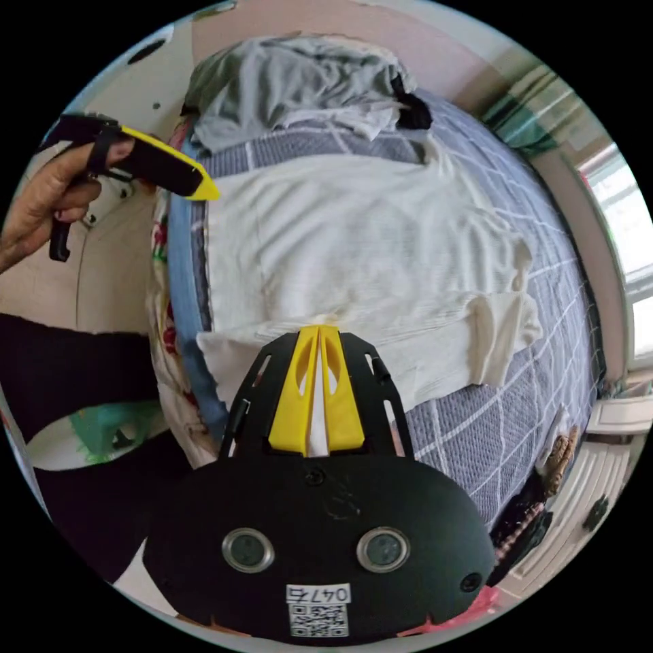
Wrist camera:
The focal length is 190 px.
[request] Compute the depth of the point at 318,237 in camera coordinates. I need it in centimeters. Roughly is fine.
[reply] Roughly 20 centimeters.
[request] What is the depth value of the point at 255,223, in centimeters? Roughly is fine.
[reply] Roughly 19 centimeters.
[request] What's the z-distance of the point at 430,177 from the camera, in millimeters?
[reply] Roughly 255 millimeters.
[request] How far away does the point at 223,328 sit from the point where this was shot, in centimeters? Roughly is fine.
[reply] Roughly 17 centimeters.
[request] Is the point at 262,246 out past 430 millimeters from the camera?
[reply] No.
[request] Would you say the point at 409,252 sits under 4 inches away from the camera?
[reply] No.
